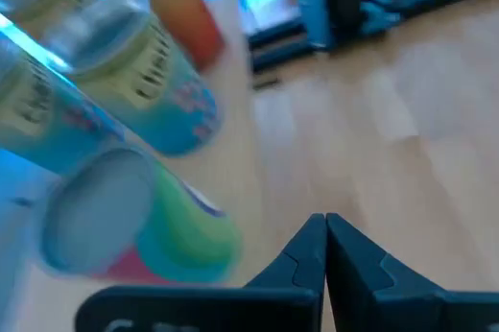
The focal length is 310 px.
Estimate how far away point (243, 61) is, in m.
0.284
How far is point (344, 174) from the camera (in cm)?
36.8
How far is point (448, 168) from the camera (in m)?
0.338
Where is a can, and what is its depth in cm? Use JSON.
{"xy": [134, 228], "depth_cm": 12.7}
